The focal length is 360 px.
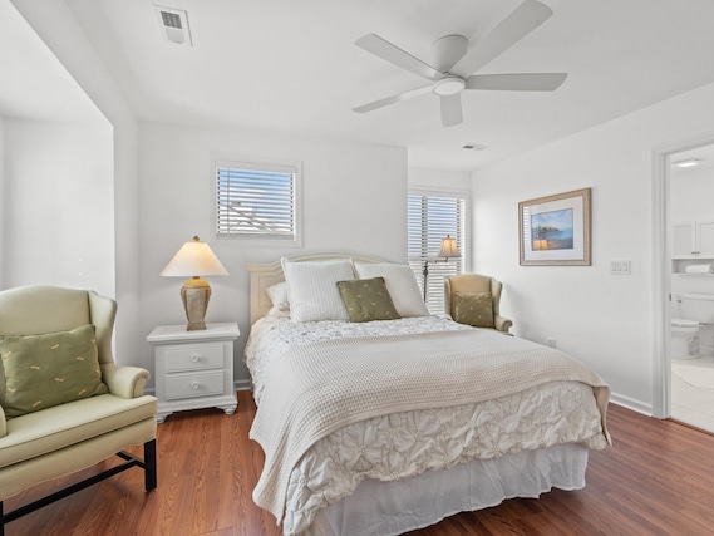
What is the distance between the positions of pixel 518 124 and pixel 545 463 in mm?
2856

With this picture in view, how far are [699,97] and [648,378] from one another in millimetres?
2151

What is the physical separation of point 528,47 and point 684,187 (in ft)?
15.4

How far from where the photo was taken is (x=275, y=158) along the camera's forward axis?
11.9 feet

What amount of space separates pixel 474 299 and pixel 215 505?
10.5 ft

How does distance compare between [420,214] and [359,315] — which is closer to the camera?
[359,315]

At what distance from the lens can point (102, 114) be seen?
7.59ft

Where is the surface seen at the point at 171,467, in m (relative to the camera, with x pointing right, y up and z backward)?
(-1.10, -1.18, -2.10)

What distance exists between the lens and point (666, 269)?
297cm

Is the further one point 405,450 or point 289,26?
point 289,26

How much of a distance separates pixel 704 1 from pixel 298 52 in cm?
209

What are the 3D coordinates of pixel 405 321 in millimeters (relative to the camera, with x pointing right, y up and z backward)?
(364, -407, -2777)

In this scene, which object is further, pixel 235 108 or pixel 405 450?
pixel 235 108

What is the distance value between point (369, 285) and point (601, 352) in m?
2.26

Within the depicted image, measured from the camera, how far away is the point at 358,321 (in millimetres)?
2769

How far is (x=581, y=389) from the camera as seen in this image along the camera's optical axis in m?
1.88

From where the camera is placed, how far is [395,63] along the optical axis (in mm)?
1960

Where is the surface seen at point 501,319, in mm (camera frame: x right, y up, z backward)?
(1557, -558, -4037)

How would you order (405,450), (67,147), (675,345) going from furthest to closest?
(675,345) > (67,147) > (405,450)

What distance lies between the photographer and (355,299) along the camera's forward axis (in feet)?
9.36

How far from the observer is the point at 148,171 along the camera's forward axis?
3216mm

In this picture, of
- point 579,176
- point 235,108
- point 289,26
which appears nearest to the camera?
point 289,26

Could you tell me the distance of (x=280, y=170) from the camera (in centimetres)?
365
